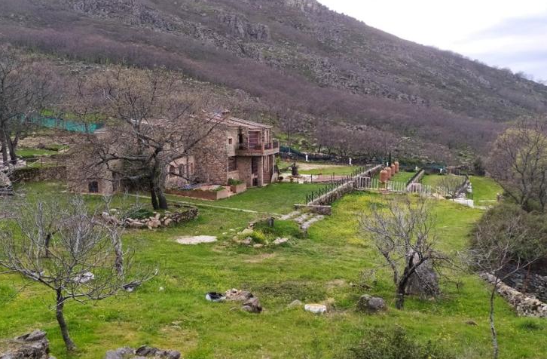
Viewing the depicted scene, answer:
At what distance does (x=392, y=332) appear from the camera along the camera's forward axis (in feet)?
33.6

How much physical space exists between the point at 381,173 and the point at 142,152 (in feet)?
105

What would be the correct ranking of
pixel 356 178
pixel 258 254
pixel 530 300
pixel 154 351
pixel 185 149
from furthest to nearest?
pixel 356 178 > pixel 185 149 > pixel 258 254 > pixel 530 300 > pixel 154 351

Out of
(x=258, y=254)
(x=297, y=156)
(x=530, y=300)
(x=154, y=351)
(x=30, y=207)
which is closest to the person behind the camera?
(x=154, y=351)

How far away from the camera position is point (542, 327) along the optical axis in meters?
15.1

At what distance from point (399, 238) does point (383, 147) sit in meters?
61.4

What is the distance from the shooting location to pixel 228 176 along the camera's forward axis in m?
39.6

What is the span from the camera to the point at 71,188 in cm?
2888

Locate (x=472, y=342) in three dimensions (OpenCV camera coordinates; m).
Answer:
(5.88, 4.81, 13.07)

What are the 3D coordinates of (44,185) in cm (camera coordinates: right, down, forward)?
(-1745, 43, 3360)

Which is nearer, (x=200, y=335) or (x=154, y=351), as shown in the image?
(x=154, y=351)

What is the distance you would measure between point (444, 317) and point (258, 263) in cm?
828

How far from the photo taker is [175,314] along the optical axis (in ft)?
44.4

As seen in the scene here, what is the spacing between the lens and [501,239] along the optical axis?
26.9m

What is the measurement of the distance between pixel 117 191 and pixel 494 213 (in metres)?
27.6

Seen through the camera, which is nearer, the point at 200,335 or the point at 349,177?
the point at 200,335

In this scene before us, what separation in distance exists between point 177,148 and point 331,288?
14.7 metres

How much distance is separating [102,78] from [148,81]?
1166 centimetres

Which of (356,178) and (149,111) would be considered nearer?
(149,111)

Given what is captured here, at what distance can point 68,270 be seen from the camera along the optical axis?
9.49 m

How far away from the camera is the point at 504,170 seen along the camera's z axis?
158 feet

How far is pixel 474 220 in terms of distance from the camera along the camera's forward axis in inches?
1427

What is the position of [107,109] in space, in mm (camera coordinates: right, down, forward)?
(-12763, -5355, 33938)
